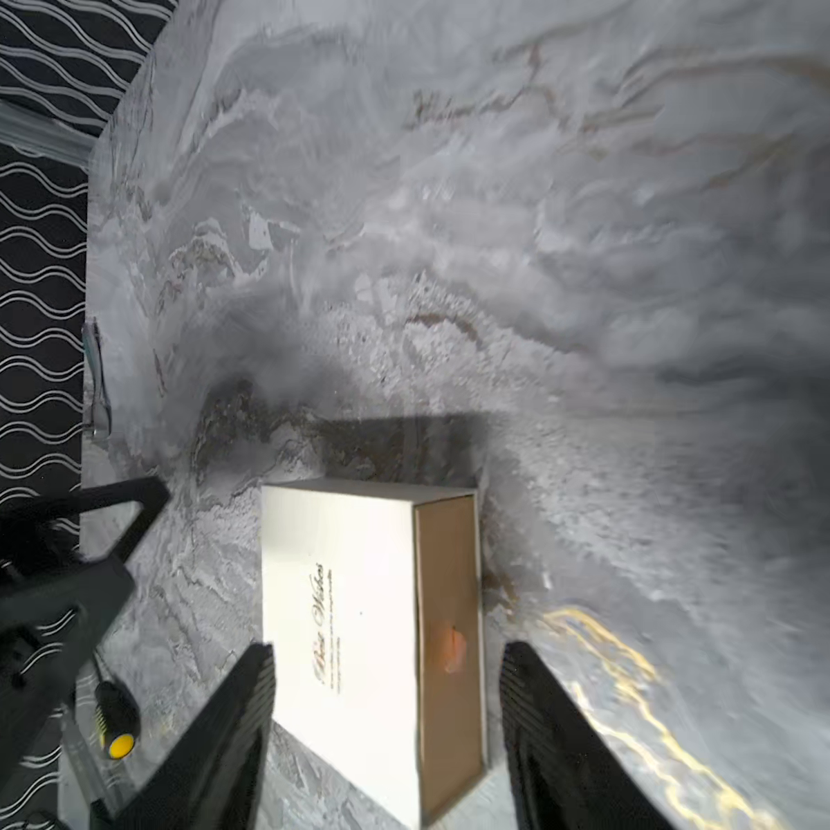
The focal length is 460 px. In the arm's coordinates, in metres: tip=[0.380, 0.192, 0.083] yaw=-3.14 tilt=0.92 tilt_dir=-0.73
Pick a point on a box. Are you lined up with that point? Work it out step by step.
Box: at (371, 551)
Where the gripper would land if lowered straight down: (393, 671)
Offset right in the picture ≈ -0.042 m
Offset up in the picture ≈ 0.012 m
Picture right, in the arm's axes = (cos(yaw), sin(yaw)) = (cos(-3.14), sin(-3.14)) = (-1.000, -0.002)
Picture up, in the arm's axes = (-sin(yaw), cos(yaw)) = (0.002, -1.000)
Move = offset right × picture right + offset up × picture up = -0.042 × (-1.000, -0.002) + 0.012 × (0.002, -1.000) = (0.042, -0.012) m
New position = tip + move = (0.380, 0.192) + (0.042, -0.012) = (0.422, 0.180) m
Distance to move = √(0.042² + (-0.012)²) = 0.044 m
Lined up (within 0.02 m)? 0.044 ≥ 0.02, so no
